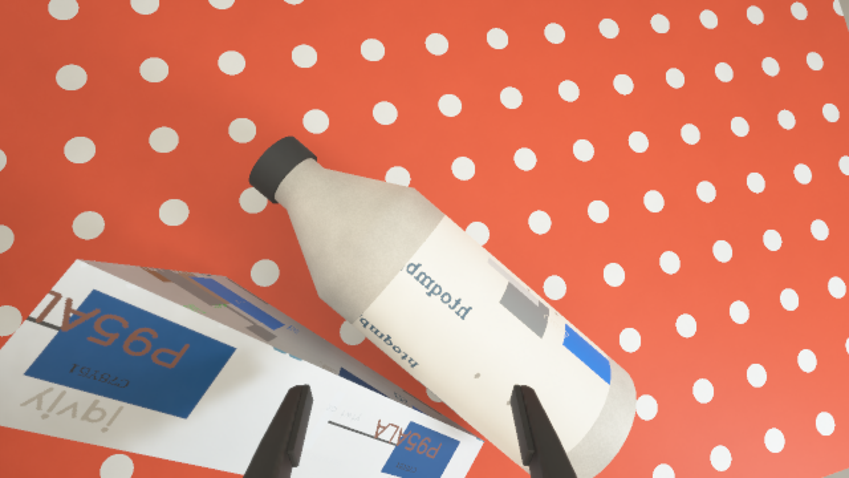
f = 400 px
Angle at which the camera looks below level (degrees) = 78
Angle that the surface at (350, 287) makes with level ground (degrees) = 39
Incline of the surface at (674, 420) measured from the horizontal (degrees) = 0
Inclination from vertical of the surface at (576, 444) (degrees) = 71
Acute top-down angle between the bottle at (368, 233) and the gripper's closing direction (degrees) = 39
